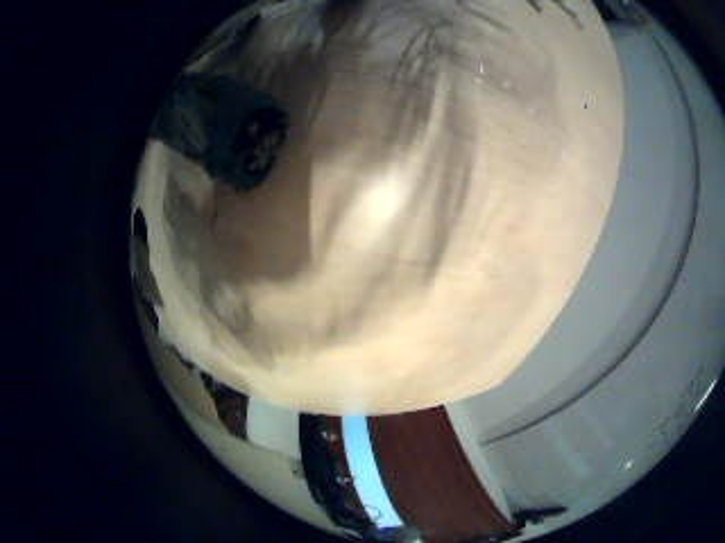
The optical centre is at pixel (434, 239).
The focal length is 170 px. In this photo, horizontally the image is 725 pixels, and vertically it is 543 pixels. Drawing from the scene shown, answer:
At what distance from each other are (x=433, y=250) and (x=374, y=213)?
0.028 m

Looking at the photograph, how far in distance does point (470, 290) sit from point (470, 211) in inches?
1.74

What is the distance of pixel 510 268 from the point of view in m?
0.092

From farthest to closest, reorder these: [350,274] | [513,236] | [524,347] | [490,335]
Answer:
[524,347] → [490,335] → [513,236] → [350,274]

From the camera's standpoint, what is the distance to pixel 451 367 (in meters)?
0.125

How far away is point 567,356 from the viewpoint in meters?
0.537

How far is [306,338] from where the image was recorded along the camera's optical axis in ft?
0.221

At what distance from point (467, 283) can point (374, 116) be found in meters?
0.082

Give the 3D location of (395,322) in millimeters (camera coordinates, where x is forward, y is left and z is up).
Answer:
(80, 21, -43)

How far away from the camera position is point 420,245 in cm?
6.7

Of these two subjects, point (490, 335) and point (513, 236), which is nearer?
point (513, 236)

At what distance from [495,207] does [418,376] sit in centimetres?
14.0

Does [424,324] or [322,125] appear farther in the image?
[424,324]

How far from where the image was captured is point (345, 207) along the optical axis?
52 millimetres

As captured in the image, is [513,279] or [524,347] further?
[524,347]

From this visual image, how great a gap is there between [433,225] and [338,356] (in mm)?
95

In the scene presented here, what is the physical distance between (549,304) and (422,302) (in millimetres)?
133

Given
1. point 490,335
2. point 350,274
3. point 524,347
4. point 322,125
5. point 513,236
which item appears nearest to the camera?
point 322,125

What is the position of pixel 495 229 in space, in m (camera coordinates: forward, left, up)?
(0.077, -0.028, 0.004)

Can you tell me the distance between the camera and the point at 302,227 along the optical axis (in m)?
0.050

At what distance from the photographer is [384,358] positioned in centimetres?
9.1

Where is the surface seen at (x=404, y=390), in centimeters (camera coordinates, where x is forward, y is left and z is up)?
(12.1, 2.9, -13.9)

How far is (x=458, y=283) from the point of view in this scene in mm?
83
